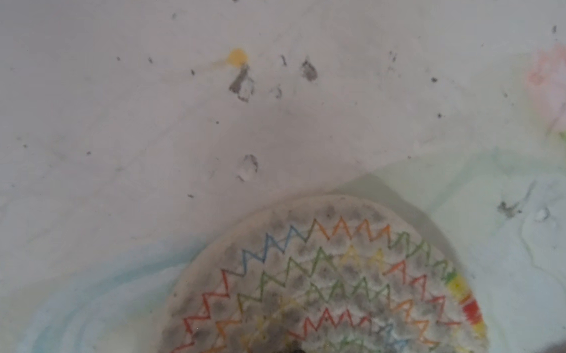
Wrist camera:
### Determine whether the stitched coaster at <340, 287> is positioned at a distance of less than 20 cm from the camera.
yes

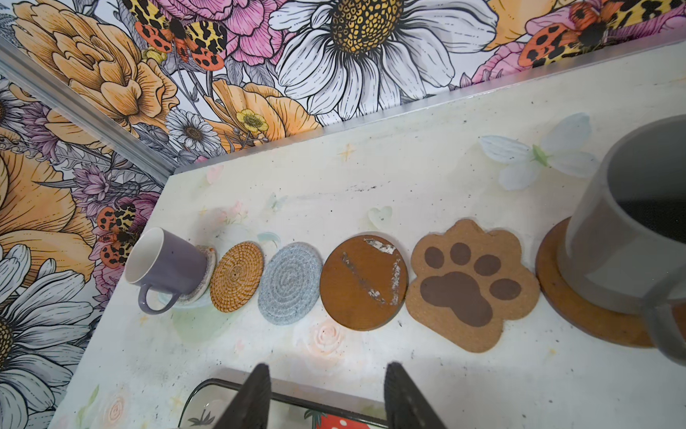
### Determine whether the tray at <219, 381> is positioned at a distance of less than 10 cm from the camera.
no

